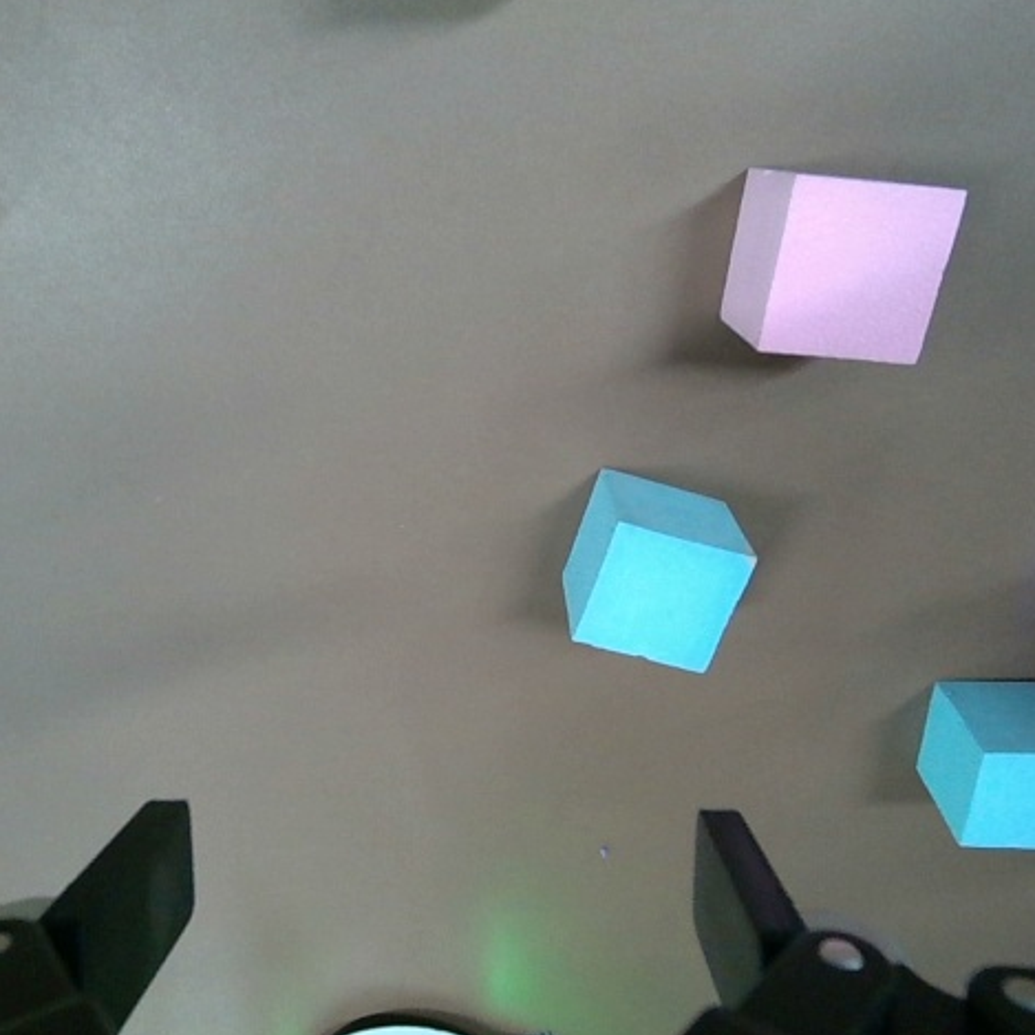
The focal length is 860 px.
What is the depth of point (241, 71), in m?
0.322
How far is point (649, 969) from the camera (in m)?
0.540
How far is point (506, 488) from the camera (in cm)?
39.7
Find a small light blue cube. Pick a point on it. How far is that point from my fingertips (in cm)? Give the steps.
Where the fingertips would meet: pixel (445, 851), depth ≈ 16.4 cm
Small light blue cube: pixel (660, 561), depth ≈ 34.8 cm
Ahead = object depth − fingertip depth = 34.8 − 16.4 = 18.4 cm
Right of the fingertips ≈ 7.6 cm
Down from the fingertips ≈ -4.9 cm
Straight-line distance = √(ahead² + right² + down²) = √(18.4² + 7.6² + (-4.9)²) = 20.5 cm
